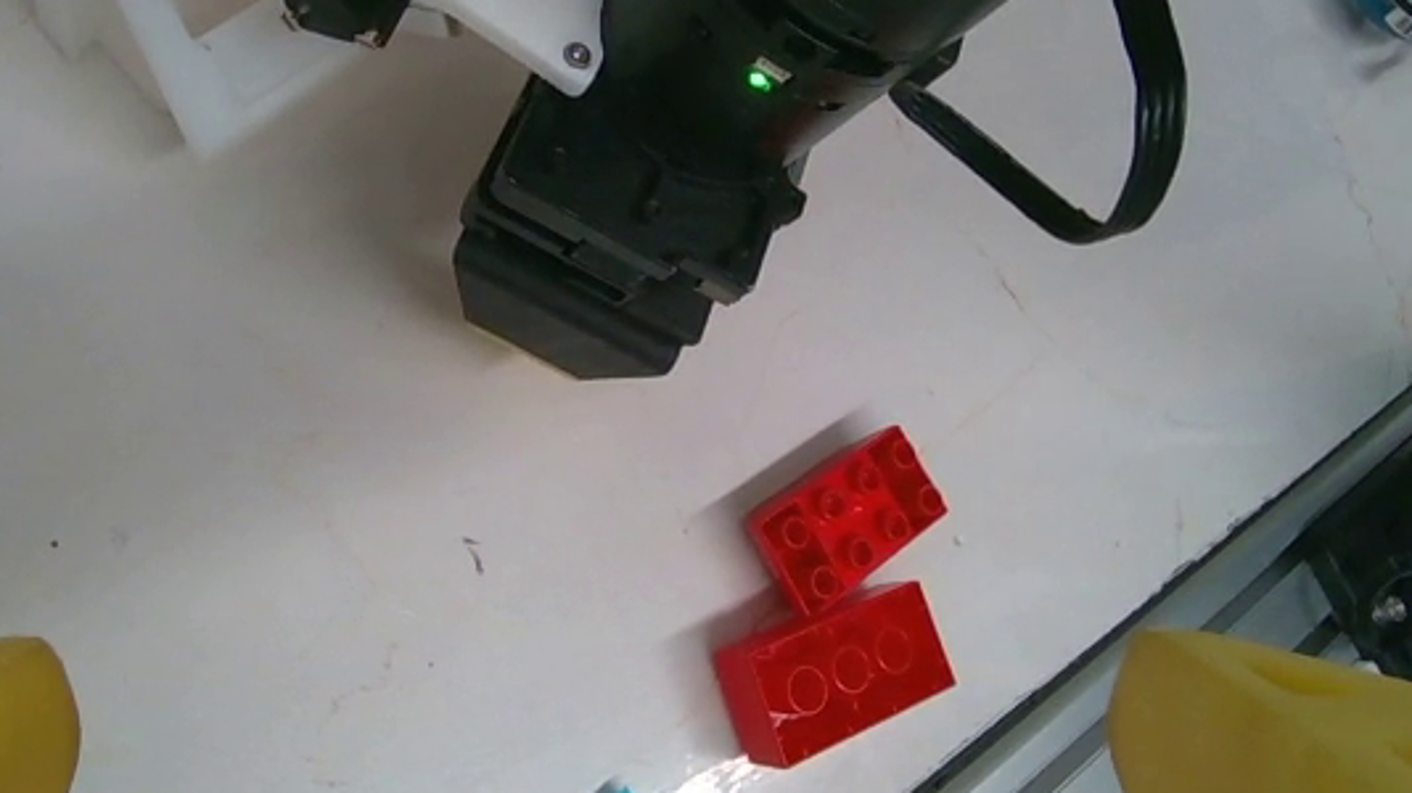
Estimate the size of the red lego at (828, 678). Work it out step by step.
Real size ≈ 6.7 cm
Edge pixels: (730, 716), (938, 637)
Apparent size = √((938 − 730)² + (716 − 637)²) = 222 px
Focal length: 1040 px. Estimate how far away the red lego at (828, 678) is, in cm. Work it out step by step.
Depth = focal length × real size / apparent size = 1040 × 6.7 / 222 = 31.4 cm
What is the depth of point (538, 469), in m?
0.295
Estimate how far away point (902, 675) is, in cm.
29.7
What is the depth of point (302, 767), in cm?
25.0
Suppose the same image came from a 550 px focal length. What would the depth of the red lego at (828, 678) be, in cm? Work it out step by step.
Depth = focal length × real size / apparent size = 550 × 6.7 / 222 = 16.6 cm
